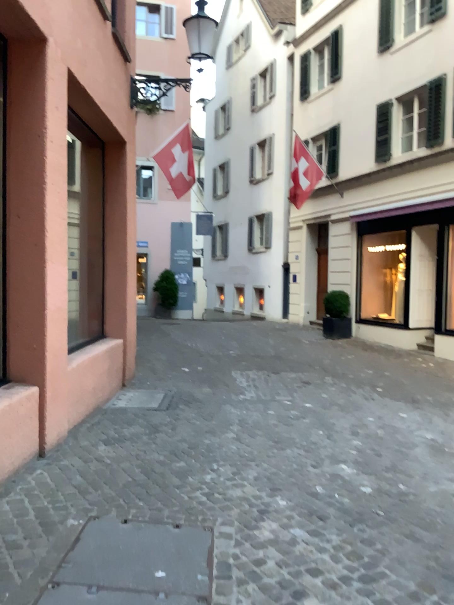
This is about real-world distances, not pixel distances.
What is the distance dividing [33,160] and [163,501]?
2644 millimetres

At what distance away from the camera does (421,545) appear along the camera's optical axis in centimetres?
283

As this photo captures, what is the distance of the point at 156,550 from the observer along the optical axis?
2.54 meters

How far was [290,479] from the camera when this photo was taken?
12.0 ft

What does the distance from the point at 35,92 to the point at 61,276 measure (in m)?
1.43

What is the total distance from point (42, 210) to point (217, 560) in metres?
2.77

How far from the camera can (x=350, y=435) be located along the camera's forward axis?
15.9ft

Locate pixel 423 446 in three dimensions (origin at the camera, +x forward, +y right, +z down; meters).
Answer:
(4.74, 1.85, 1.42)

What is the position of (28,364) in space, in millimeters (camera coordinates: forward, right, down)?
(3885, -1521, 524)

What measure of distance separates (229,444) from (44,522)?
190cm

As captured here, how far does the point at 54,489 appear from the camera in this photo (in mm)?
3164

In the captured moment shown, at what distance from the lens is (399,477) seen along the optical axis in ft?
12.8

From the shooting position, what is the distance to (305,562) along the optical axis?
2.55 metres

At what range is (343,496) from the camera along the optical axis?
343 centimetres

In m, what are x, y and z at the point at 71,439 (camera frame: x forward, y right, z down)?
(4.16, -1.28, 1.18)

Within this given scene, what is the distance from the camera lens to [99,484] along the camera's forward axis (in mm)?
3299
